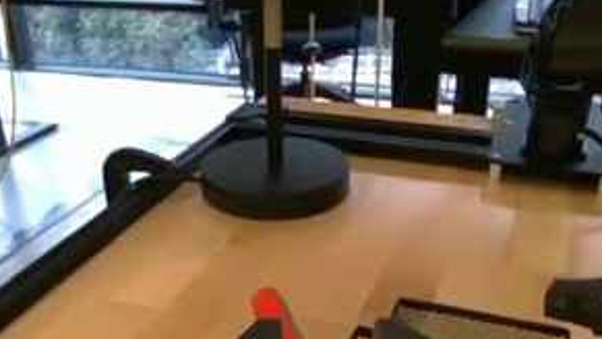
Not the pixel distance, the real one: how far is the point at x=516, y=232 from the point at x=365, y=213, in cm? Format: JSON
=> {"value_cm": 13.9}
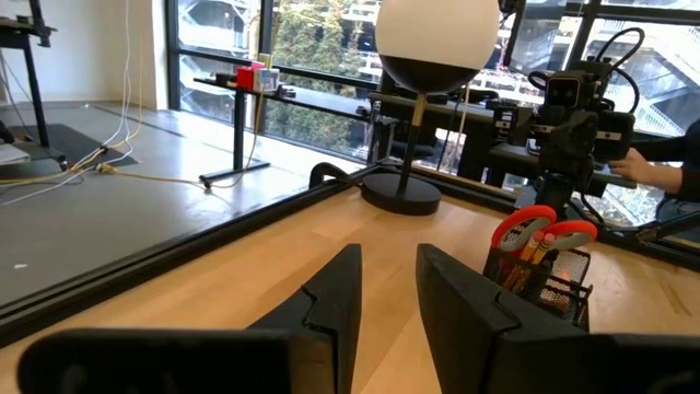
Not the pixel distance, the real one: how far is the point at x=498, y=323 from the point at x=244, y=55, in cm? Format: JSON
=> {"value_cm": 444.4}
